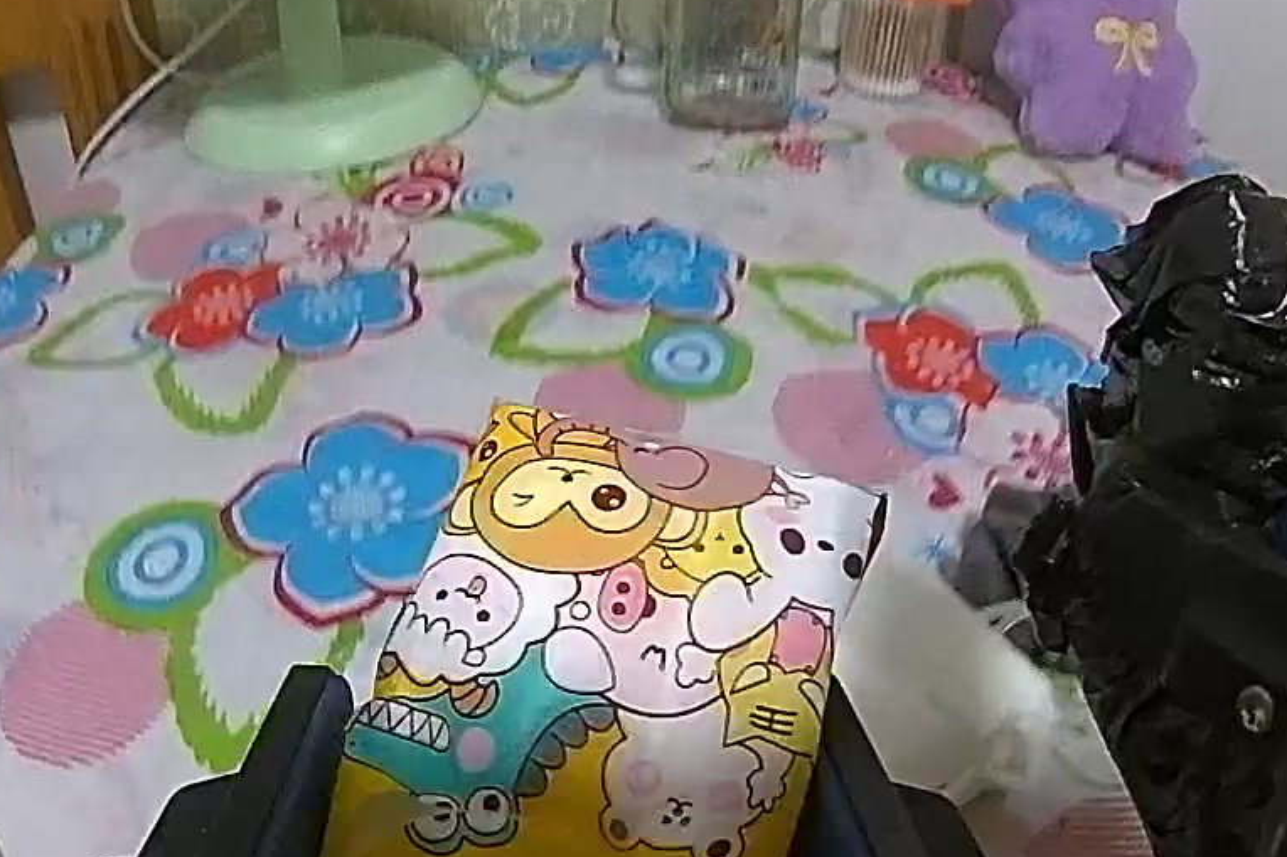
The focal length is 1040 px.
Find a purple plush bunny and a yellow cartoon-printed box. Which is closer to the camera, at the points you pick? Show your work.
Purple plush bunny: pixel (1072, 19), depth ~ 51.3 cm
Yellow cartoon-printed box: pixel (605, 672), depth ~ 10.4 cm
Comparison: 10.4 < 51.3
Answer: yellow cartoon-printed box
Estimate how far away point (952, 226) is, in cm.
47.1
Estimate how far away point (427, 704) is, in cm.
10.3
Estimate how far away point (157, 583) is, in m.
0.307
